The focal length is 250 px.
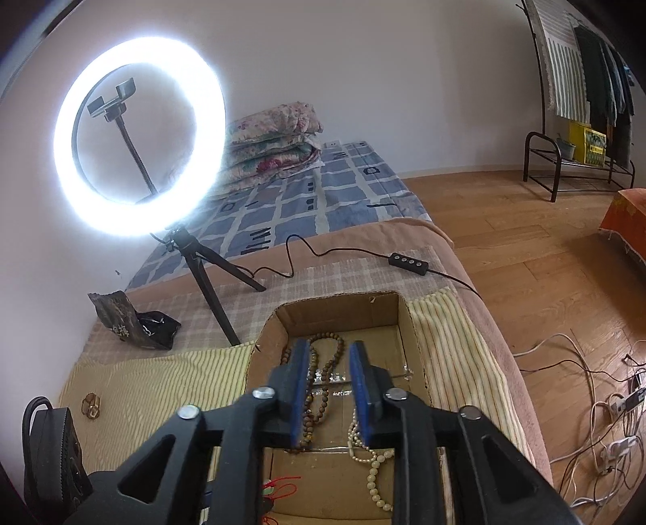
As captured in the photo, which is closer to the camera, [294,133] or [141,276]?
[141,276]

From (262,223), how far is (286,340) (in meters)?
0.481

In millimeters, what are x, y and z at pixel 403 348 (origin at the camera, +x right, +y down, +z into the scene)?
(94, 82, 284)

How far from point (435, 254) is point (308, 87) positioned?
130.7 cm

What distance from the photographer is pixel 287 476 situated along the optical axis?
7.86 inches

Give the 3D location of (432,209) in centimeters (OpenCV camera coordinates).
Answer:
(54.1, -36.0, 114.1)

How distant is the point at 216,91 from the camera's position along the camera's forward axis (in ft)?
0.583

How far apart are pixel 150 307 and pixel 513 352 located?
3.180ft

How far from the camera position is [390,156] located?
4.611 feet

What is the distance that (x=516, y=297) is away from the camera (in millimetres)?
639

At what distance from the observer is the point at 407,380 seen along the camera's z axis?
0.254m

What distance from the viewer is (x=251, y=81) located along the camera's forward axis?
104.7cm

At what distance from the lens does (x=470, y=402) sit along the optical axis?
21.2 centimetres

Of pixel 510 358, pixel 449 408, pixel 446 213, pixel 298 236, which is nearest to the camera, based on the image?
pixel 449 408

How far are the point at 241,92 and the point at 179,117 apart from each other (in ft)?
1.305

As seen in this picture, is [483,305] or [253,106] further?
[253,106]

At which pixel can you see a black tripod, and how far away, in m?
(207,287), 0.338 m

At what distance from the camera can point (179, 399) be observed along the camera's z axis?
30.1 centimetres
